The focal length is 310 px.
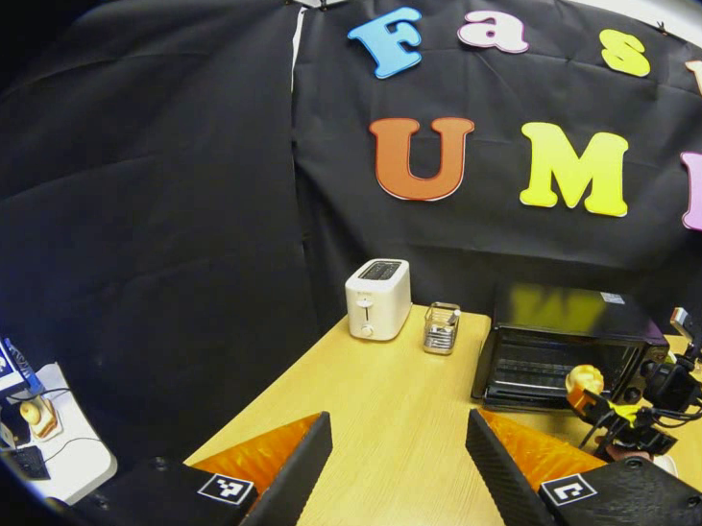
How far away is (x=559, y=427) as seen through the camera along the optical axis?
0.336 m

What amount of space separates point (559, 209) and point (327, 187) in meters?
0.653

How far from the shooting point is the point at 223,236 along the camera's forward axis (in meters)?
0.715

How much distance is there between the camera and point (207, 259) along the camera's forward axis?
2.259 ft

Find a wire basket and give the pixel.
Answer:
[441,330]

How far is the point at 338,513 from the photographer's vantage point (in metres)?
0.258

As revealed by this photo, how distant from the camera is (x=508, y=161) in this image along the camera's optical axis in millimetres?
700

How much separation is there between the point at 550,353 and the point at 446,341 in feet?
0.711

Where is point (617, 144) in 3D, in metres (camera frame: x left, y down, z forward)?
(-0.699, -0.404, 0.542)

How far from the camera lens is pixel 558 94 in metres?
0.583

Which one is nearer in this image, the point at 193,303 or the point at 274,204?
the point at 193,303

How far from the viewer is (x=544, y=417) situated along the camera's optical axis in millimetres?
367

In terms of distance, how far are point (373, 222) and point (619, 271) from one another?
2.430ft

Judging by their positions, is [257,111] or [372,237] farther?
[372,237]

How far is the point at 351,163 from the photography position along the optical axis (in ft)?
2.796

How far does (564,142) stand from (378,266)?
2.083 feet

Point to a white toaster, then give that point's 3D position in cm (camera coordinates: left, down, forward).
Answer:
(376, 300), at (-5.2, 8.8, 62.1)

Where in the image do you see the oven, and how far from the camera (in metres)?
[561,351], 0.454 metres

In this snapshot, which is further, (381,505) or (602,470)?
(381,505)

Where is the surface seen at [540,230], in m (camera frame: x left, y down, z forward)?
(-0.497, -0.108, 0.702)
